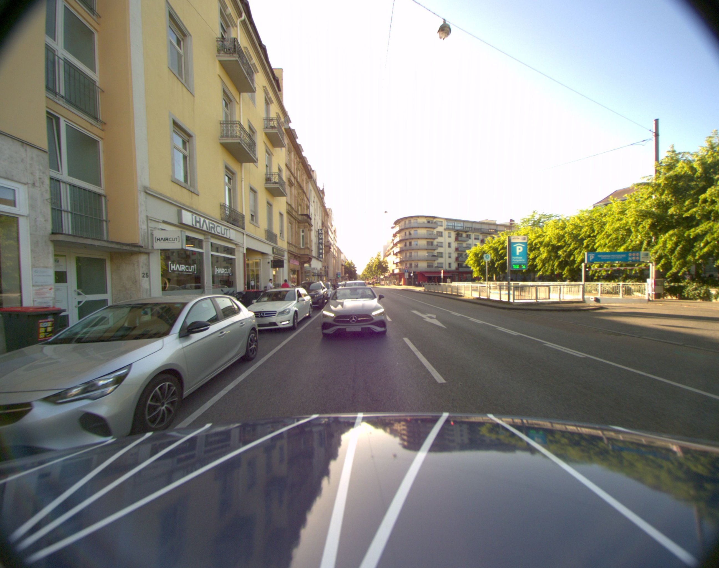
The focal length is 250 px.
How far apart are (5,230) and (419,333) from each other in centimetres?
965

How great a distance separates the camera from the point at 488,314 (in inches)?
469

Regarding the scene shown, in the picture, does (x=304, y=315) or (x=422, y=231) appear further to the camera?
(x=422, y=231)

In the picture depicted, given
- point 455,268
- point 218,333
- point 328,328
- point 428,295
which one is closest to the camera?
point 218,333

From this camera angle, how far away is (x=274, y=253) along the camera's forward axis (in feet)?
64.8

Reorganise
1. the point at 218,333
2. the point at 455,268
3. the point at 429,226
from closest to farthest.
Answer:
1. the point at 218,333
2. the point at 429,226
3. the point at 455,268

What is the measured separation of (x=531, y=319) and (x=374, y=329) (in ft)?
26.8

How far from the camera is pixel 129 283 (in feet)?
24.9

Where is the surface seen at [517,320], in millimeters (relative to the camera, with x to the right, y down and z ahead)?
(6393, 1371, 10320)

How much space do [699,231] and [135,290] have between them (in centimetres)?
2328

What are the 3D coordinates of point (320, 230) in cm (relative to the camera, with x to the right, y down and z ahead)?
(-643, -904, 4063)

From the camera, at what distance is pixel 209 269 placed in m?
11.3

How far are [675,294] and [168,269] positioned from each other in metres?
25.8

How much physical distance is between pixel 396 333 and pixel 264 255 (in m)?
14.4

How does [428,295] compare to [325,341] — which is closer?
[325,341]

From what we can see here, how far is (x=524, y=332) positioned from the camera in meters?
8.00

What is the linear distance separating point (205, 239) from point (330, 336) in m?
8.36

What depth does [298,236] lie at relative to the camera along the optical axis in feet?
92.0

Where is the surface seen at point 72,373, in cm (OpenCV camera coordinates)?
(-274, 82, 240)

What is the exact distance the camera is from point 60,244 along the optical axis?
217 inches

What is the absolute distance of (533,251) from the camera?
28.4 m

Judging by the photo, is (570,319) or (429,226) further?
(429,226)

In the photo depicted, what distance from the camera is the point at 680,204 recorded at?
14.1 metres
